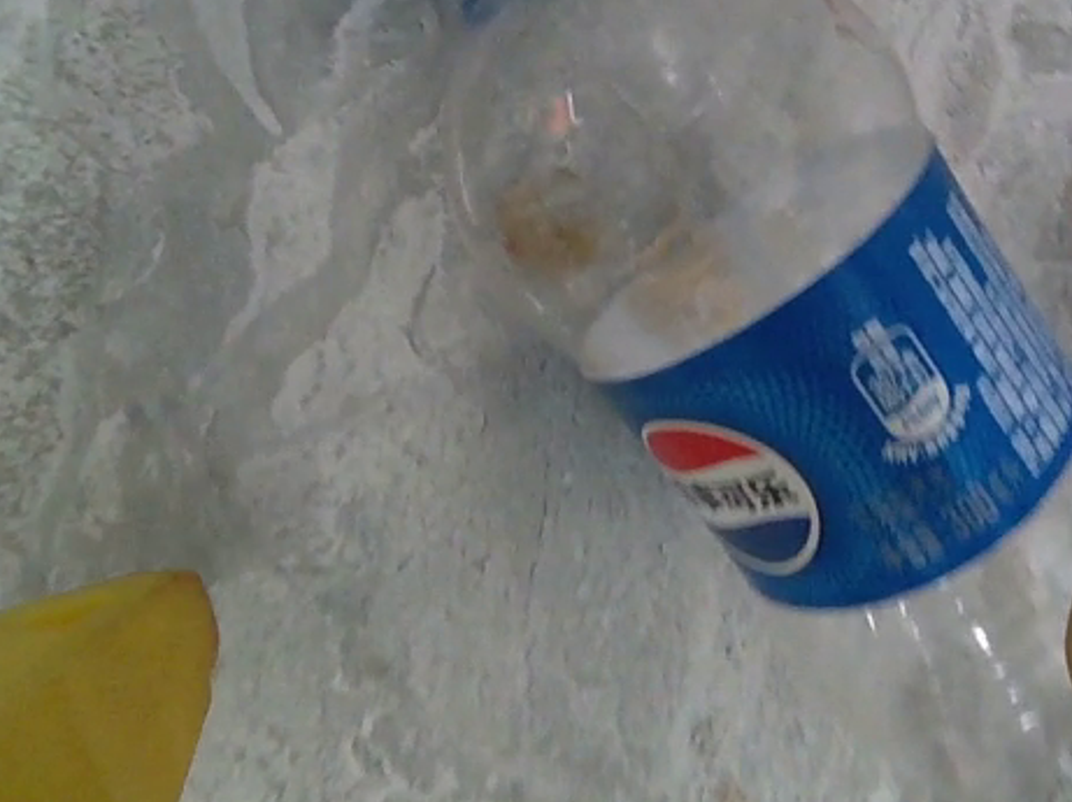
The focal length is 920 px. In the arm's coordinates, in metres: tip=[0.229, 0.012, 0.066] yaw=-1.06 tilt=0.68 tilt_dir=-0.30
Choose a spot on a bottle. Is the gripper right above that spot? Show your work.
Bottle: at (701, 182)
Where the gripper would land: (456, 506)
Offset right in the image ≈ 0.013 m
Offset up in the image ≈ 0.046 m
Image right, in the arm's axes = (cos(yaw), sin(yaw)) = (cos(-1.06), sin(-1.06)) = (0.489, -0.872)
Image up, in the arm's axes = (-sin(yaw), cos(yaw)) = (0.872, 0.489)
Move = offset right * image right + offset up * image up = 0.013 * (0.489, -0.872) + 0.046 * (0.872, 0.489) = (0.046, 0.011) m
New position = tip + move = (0.229, 0.012) + (0.046, 0.011) = (0.275, 0.023) m
Length of the move = sqrt(0.046^2 + 0.011^2) = 0.047 m
Lined up (within 0.02 m)? 0.047 >= 0.02, so no
